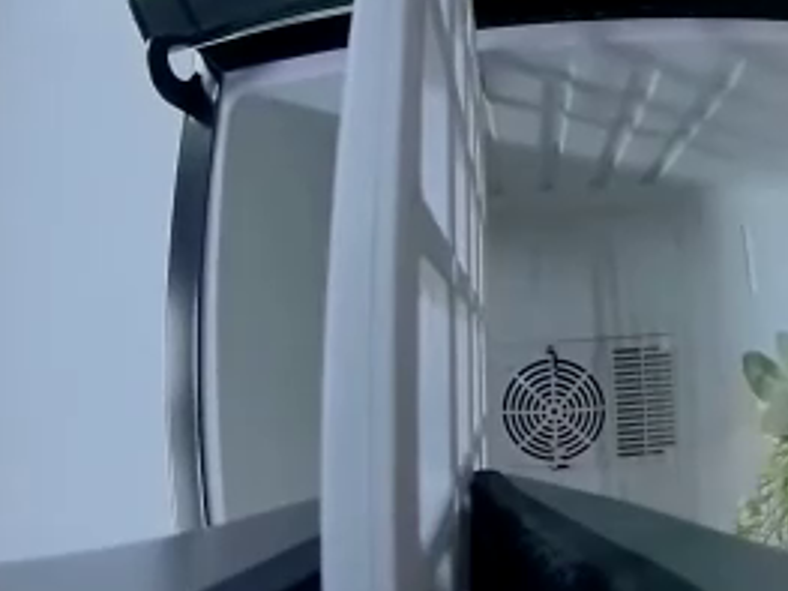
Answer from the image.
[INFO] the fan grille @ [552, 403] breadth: 3.3 inches
